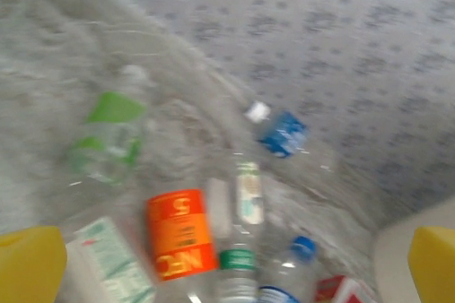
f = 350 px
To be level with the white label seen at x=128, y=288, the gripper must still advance 0.111 m.
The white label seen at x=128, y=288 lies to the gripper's left.
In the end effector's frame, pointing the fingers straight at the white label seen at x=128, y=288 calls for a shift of 0.080 m to the left and 0.160 m down.
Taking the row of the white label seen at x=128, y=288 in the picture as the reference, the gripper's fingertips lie above it.
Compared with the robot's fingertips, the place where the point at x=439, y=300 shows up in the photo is lower.
